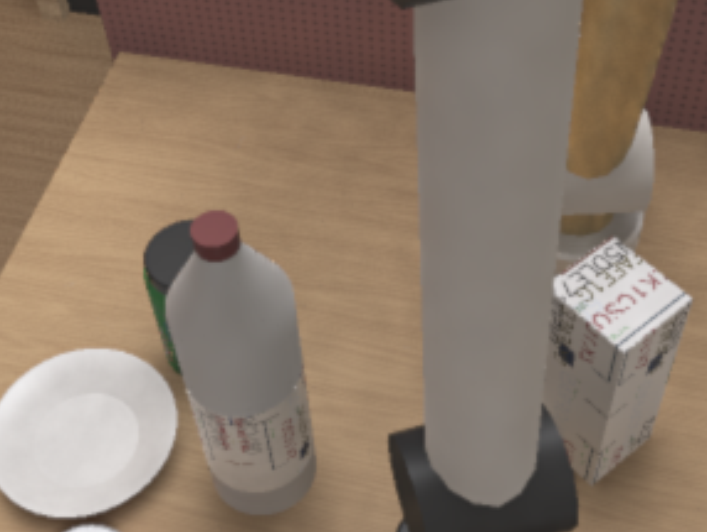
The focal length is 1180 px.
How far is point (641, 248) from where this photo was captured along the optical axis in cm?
110.3

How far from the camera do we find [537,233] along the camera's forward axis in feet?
1.88

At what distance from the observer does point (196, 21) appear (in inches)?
48.68

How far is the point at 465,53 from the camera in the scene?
1.595 feet

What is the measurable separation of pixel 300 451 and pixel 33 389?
0.862ft

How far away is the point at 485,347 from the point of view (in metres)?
0.63

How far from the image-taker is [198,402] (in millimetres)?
836

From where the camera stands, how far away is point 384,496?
959 millimetres

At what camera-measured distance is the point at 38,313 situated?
42.75 inches

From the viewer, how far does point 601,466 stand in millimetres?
942

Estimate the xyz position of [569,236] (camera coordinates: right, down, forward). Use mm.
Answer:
(195, -27, 1071)

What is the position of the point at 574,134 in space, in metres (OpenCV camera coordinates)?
(0.178, -0.106, 0.954)

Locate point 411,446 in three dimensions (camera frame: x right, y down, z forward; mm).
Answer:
(38, 117, 768)
